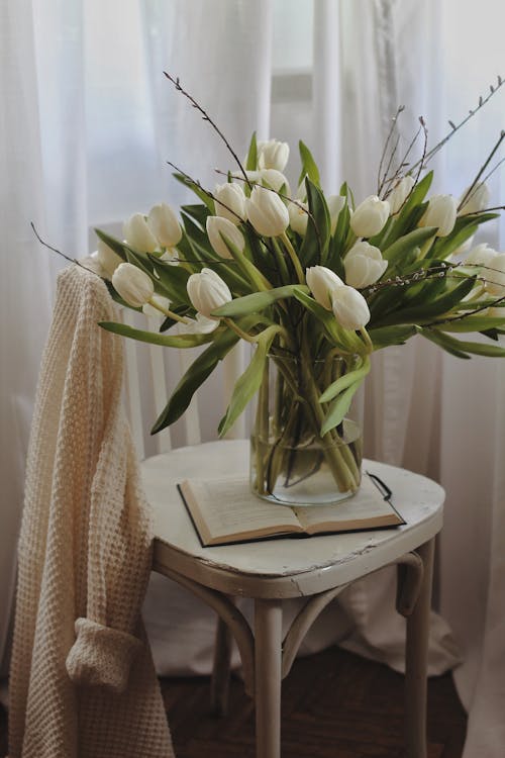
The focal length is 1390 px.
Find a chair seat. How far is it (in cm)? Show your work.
Location: (278, 555)
Endpoints: (157, 522), (432, 537)
Span in pixels = sqrt((432 - 157)**2 + (537 - 522)**2) = 275 px
True span ~ 35.1 cm
Distance from the camera = focal length * true span / span in pixels = 1390 * 35.1 / 275 = 177.4 cm
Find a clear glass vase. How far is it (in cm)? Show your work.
Location: (301, 438)
Endpoints: (296, 358), (309, 504)
Span in pixels = sqrt((309 - 296)**2 + (504 - 358)**2) = 147 px
True span ~ 19.1 cm
Distance from the camera = focal length * true span / span in pixels = 1390 * 19.1 / 147 = 180.6 cm
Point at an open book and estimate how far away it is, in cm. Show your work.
Location: (271, 518)
Endpoints: (188, 510), (402, 518)
Span in pixels = sqrt((402 - 188)**2 + (518 - 510)**2) = 214 px
True span ~ 27.8 cm
Distance from the camera = focal length * true span / span in pixels = 1390 * 27.8 / 214 = 180.6 cm
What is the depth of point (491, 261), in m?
1.720
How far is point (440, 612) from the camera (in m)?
2.405
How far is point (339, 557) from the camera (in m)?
1.722
